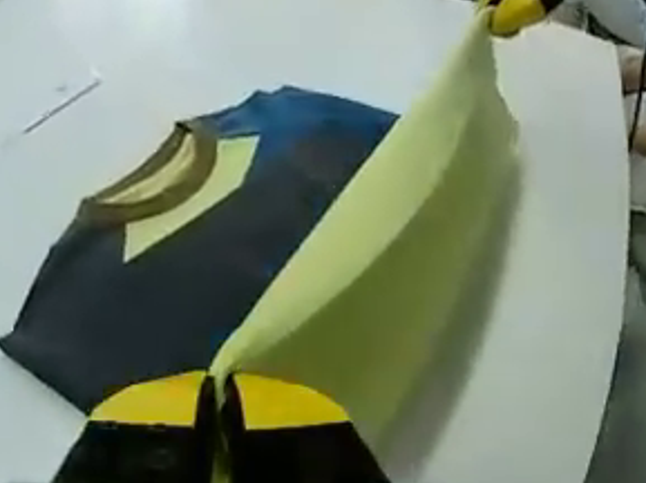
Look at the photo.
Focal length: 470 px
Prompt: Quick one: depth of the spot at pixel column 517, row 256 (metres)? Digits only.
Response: 0.321

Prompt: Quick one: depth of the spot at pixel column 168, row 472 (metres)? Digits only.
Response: 0.074

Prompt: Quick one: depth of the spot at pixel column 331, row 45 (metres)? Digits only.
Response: 0.532

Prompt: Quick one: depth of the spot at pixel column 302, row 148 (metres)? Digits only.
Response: 0.393

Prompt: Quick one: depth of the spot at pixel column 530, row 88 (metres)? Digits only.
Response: 0.471

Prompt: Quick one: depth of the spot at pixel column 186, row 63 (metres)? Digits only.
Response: 0.510

